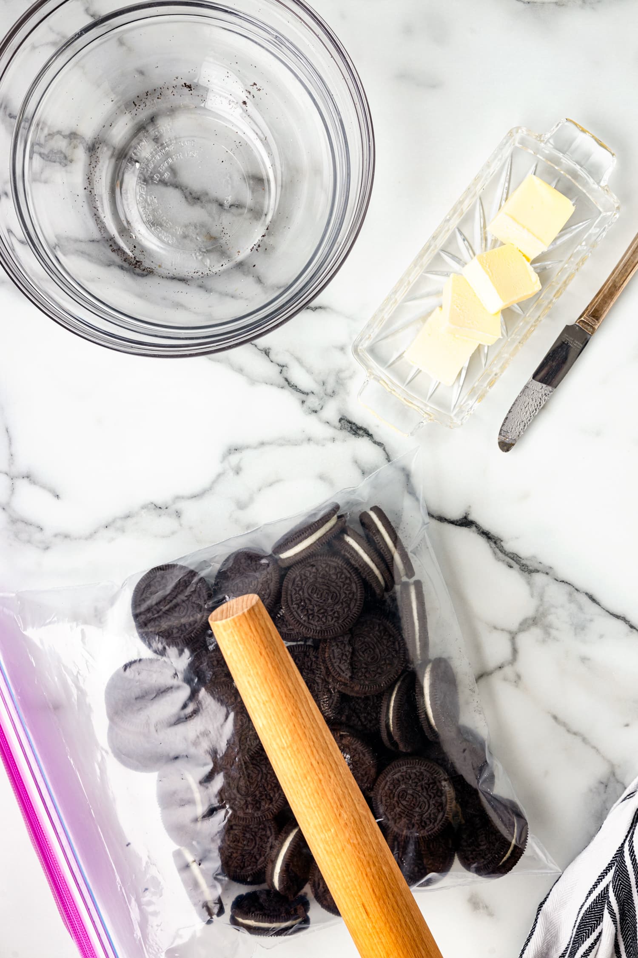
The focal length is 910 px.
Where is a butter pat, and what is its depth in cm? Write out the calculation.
Pixel: (532, 216)
Edges: (501, 242), (558, 192)
Span in the image = sqrt((558 - 501)^2 + (242 - 192)^2) = 76 px
Actual span: about 3.9 cm
Distance = focal length * actual span / span in the image = 910 * 3.9 / 76 = 46.7 cm
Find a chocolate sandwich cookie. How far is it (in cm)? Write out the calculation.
Pixel: (171, 607)
Edges: (163, 653), (177, 564)
Span in the image = sqrt((177 - 163)^2 + (653 - 564)^2) = 90 px
Actual span: about 4.5 cm
Distance = focal length * actual span / span in the image = 910 * 4.5 / 90 = 45.5 cm
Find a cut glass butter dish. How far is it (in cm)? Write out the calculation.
Pixel: (457, 249)
Edges: (380, 416), (589, 134)
Span in the image = sqrt((589 - 380)^2 + (416 - 134)^2) = 351 px
Actual span: about 19.0 cm
Distance = focal length * actual span / span in the image = 910 * 19.0 / 351 = 49.3 cm
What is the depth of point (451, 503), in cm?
51.2
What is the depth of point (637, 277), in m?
0.49
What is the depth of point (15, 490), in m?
0.52
